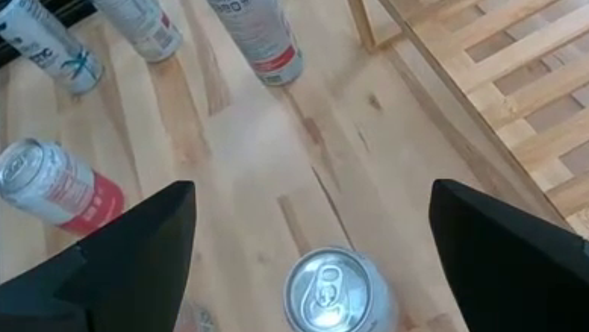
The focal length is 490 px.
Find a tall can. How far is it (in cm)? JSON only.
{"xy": [12, 12], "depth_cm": 51.9}
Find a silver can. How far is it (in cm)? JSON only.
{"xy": [338, 299], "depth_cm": 28.8}
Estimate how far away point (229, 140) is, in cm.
52.2
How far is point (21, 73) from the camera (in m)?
0.709
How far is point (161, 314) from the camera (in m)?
0.083
